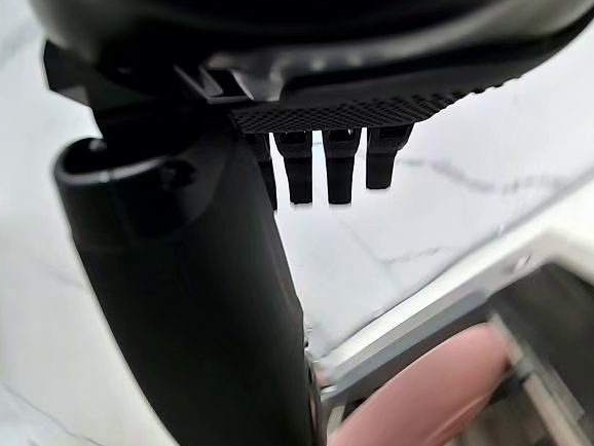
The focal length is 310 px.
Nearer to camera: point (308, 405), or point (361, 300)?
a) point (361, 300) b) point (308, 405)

b

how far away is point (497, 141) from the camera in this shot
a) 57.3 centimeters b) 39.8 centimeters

b

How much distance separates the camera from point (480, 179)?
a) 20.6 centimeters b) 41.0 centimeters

b

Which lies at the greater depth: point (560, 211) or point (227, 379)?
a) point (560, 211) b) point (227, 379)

a

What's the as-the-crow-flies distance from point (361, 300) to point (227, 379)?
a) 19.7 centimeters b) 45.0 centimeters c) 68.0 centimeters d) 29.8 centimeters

b

